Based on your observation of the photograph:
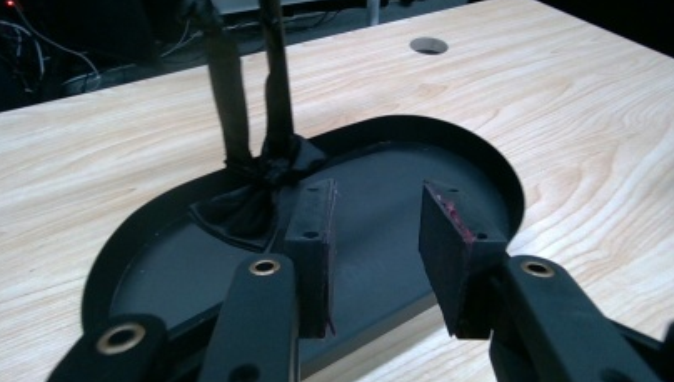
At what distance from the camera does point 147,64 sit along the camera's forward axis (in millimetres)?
1404

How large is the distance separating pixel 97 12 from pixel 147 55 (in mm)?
197

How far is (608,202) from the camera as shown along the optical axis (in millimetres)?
287

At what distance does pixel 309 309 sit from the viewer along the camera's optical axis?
0.079 m

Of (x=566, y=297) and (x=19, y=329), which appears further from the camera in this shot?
(x=19, y=329)

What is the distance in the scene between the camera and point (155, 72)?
1565mm

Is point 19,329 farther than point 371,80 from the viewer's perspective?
No

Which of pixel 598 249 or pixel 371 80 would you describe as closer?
pixel 598 249

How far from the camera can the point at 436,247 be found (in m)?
0.091

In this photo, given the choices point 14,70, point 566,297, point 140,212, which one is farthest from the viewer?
point 14,70

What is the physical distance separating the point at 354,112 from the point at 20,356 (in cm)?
31.0

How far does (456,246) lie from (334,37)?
46.0 centimetres

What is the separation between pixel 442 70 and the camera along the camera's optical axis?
426 millimetres

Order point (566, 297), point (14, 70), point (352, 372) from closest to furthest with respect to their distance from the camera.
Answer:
point (566, 297) < point (352, 372) < point (14, 70)

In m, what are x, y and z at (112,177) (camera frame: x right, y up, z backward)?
(-0.191, 0.011, -0.310)

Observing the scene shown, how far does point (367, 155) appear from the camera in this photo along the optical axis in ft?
1.054

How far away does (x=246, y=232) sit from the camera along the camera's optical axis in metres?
0.188

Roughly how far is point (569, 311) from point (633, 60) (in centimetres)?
54.1

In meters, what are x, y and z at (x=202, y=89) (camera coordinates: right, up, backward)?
(-0.148, 0.112, -0.401)

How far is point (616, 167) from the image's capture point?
12.37 inches

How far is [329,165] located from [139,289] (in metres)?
0.167

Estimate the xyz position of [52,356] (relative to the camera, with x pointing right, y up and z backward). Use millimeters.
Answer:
(-165, -96, -212)

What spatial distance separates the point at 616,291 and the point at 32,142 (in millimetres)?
494
